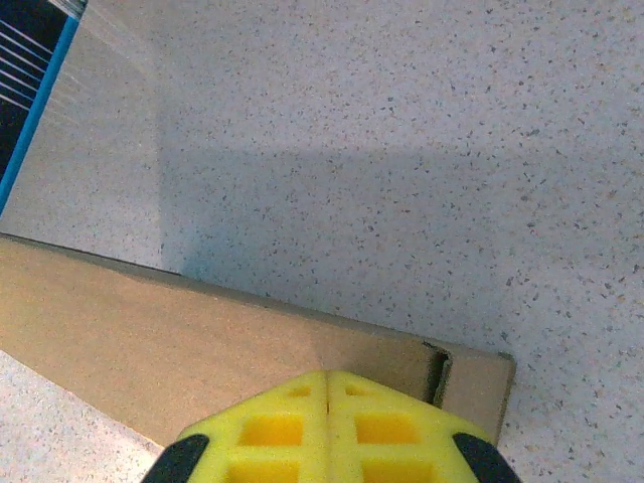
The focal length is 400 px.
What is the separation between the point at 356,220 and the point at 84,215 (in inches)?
14.56

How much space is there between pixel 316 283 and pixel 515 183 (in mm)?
150

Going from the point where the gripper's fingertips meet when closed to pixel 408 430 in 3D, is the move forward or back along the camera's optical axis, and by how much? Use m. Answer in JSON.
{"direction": "back", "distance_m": 0.023}

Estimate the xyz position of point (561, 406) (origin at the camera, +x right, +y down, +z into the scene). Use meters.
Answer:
(0.124, 0.083, 0.203)

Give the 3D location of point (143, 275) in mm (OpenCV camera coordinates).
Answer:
(-66, 11, 143)

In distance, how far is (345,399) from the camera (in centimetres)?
7.5

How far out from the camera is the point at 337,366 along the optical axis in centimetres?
9.7

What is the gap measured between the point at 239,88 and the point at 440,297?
291 mm

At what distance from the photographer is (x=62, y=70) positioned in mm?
628

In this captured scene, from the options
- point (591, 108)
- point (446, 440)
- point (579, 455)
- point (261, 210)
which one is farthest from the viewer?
point (261, 210)

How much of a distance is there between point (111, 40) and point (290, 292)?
20.44 inches

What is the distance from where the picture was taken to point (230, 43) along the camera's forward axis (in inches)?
16.79

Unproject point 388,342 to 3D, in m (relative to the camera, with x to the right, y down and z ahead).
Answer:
(0.015, 0.023, 0.092)

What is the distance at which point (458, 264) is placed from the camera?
24.8 cm

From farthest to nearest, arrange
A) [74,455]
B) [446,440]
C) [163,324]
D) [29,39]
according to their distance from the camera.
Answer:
[29,39] > [74,455] > [163,324] > [446,440]

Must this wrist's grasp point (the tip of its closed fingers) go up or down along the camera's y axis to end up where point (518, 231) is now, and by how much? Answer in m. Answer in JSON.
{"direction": "up", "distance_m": 0.043}

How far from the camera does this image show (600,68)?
23.8 centimetres

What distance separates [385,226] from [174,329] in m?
0.182

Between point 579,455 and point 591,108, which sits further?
point 591,108

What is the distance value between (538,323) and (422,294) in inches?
2.68

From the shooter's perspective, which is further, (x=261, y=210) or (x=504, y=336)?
(x=261, y=210)

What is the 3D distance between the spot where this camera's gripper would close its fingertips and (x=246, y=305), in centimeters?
3.7

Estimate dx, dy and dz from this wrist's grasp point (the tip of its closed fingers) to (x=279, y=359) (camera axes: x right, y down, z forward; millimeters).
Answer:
(-13, -4, 12)

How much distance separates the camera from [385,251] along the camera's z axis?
0.274m

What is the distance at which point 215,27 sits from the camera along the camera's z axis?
0.450 metres

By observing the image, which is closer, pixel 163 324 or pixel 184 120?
pixel 163 324

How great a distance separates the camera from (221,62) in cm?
42.5
